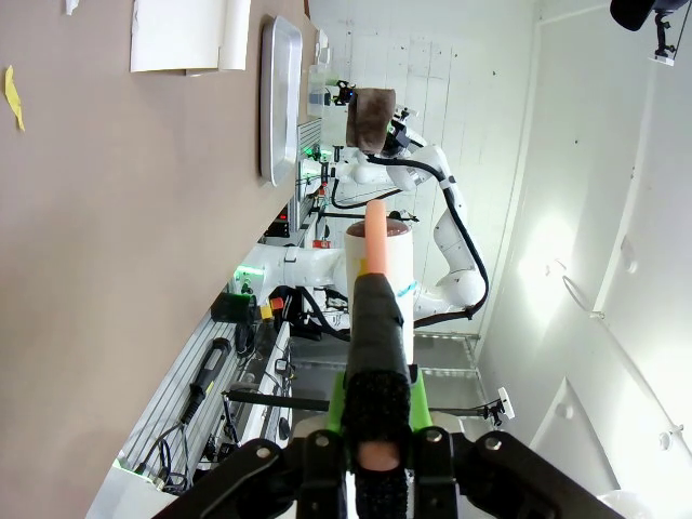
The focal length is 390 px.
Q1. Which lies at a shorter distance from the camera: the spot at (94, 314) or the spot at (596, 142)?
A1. The spot at (94, 314) is nearer the lens.

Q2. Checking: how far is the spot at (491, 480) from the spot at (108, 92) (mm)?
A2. ~358 millimetres

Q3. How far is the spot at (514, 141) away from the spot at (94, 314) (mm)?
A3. They're about 3980 millimetres apart.

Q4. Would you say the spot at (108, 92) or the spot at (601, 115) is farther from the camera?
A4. The spot at (601, 115) sits farther back.

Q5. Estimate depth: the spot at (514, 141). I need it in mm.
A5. I'd say 3541 millimetres.

